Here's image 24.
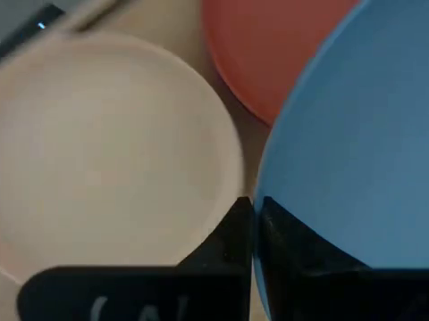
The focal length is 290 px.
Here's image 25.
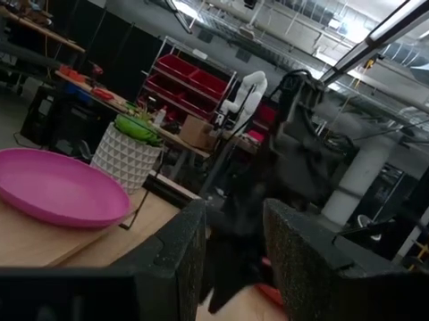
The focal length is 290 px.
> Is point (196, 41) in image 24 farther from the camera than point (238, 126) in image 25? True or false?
False.
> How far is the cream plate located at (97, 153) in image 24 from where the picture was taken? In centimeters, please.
Roughly 22.2 centimetres.
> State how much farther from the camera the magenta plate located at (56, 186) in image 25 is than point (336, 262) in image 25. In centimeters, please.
Roughly 38.6 centimetres.
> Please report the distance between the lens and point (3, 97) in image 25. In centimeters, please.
Roughly 304.2 centimetres.
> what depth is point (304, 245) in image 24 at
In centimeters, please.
Roughly 6.6 centimetres.
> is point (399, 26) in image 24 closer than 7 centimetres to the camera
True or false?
False.
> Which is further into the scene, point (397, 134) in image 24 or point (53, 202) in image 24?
Point (53, 202) in image 24.
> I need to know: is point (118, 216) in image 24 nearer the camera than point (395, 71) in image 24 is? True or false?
False.
